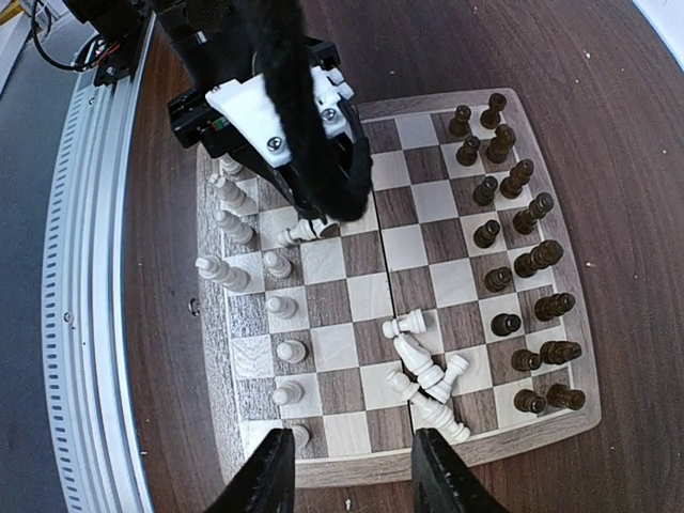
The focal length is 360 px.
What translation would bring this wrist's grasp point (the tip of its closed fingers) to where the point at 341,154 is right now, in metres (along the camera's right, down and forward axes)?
(-0.004, -0.094, 0.050)

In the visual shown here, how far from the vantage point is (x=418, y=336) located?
23.6cm

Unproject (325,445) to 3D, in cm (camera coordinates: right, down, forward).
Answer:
(-1.5, 13.0, 22.4)

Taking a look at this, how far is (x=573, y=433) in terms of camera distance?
20.6cm

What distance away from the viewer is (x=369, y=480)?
0.214 metres

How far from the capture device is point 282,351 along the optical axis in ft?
0.755

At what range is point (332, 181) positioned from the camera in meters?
0.136

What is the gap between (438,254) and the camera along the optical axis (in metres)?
0.248

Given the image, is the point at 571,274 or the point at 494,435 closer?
the point at 494,435

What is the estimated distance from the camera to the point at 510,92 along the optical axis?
0.906 feet

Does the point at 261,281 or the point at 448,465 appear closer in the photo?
the point at 448,465

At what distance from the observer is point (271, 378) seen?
239 mm

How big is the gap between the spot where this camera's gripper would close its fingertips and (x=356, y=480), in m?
0.158

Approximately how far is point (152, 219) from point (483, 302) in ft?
0.967

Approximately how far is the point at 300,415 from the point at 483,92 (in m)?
0.295

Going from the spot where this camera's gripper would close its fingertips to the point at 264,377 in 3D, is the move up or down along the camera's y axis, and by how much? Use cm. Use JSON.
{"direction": "down", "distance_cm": 3.2}

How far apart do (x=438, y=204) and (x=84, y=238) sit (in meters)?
0.347

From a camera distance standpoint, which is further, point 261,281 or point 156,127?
point 156,127

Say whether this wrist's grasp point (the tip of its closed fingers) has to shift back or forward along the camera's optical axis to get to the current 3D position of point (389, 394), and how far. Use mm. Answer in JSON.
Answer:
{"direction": "forward", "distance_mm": 136}

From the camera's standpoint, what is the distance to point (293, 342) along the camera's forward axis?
0.789ft

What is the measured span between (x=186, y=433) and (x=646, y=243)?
438 mm

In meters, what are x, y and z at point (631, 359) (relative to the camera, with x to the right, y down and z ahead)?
(0.240, 0.089, 0.233)

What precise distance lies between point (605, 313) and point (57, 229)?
1.817 feet

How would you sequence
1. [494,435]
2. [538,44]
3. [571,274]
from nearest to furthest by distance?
[494,435] → [571,274] → [538,44]

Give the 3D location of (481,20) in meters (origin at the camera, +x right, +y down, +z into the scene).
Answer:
(0.151, -0.262, 0.331)

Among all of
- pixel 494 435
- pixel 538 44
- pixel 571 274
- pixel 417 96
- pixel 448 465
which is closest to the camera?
pixel 448 465

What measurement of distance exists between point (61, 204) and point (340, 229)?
1.101 feet
